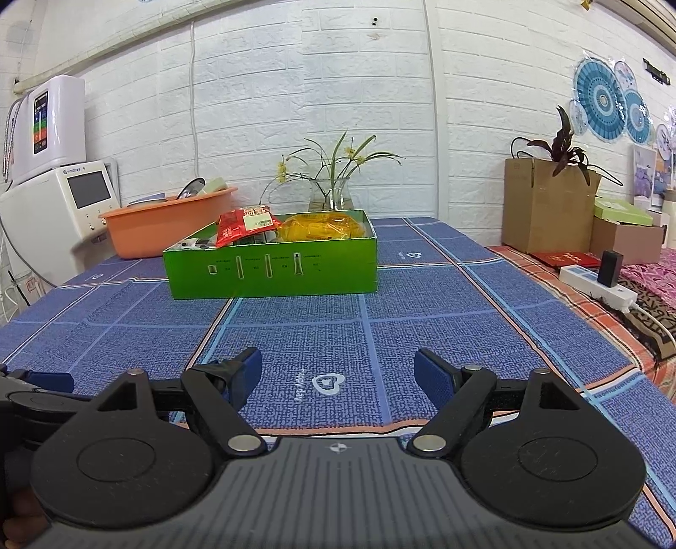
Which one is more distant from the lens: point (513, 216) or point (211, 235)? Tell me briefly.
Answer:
Between point (513, 216) and point (211, 235), the object deeper in the scene is point (513, 216).
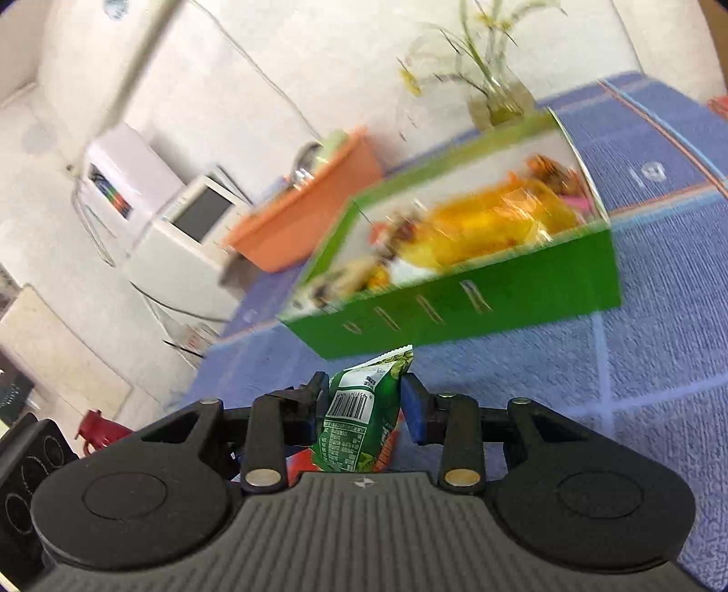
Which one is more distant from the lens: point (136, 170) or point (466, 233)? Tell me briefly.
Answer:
Between point (136, 170) and point (466, 233), the object deeper in the scene is point (136, 170).
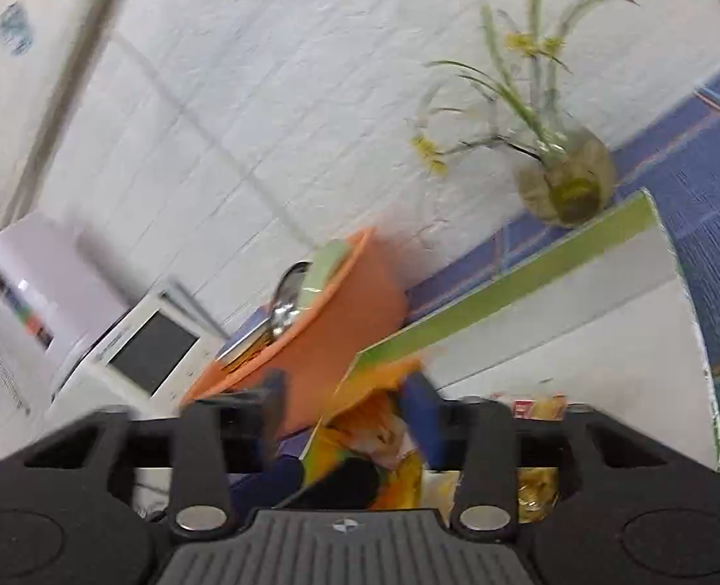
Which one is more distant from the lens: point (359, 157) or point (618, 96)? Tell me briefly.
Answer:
Between point (359, 157) and point (618, 96), the object deeper in the scene is point (359, 157).
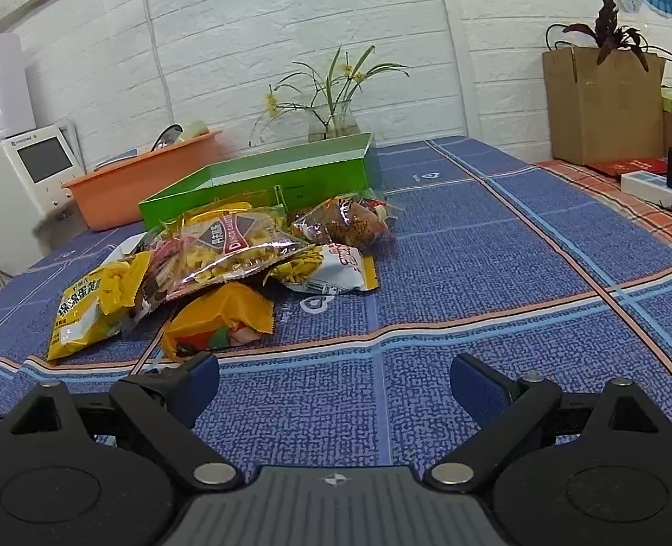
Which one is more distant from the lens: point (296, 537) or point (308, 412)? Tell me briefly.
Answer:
Between point (296, 537) and point (308, 412), the object deeper in the scene is point (308, 412).
